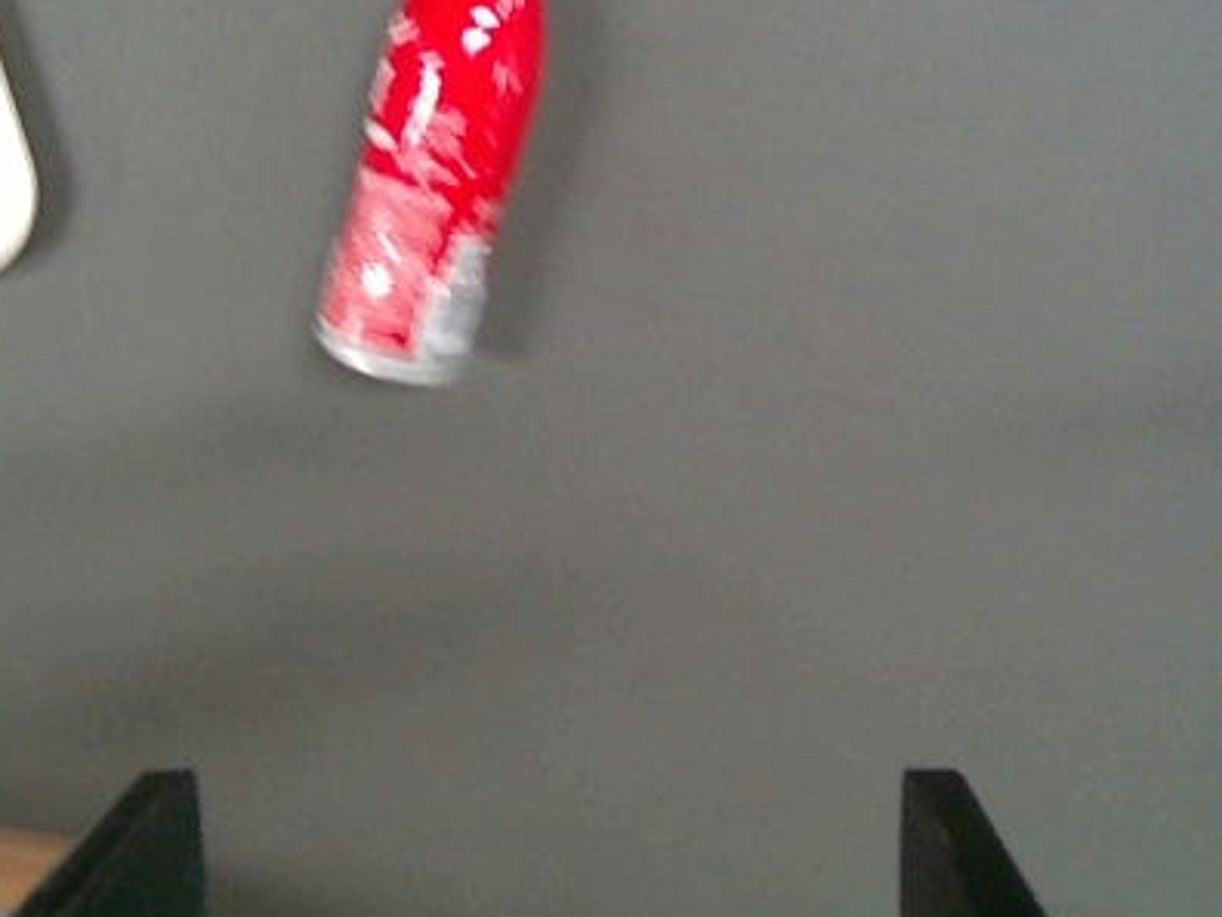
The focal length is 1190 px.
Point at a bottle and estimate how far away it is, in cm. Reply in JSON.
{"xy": [458, 81], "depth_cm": 37.6}
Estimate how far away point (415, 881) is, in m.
0.52
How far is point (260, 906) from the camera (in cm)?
52.0
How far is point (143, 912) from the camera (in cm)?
12.3
